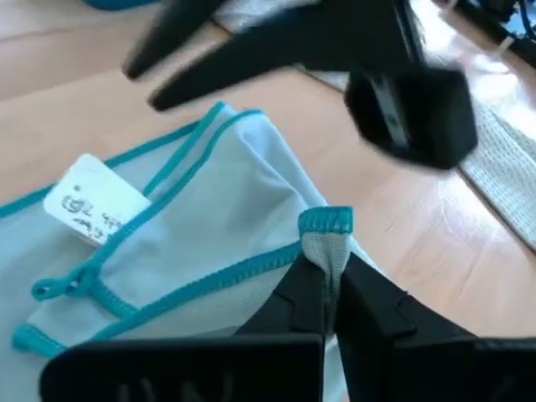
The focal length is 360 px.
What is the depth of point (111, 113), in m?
0.235
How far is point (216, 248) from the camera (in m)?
0.209
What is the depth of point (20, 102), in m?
0.215
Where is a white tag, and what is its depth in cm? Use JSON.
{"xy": [92, 200], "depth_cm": 18.2}
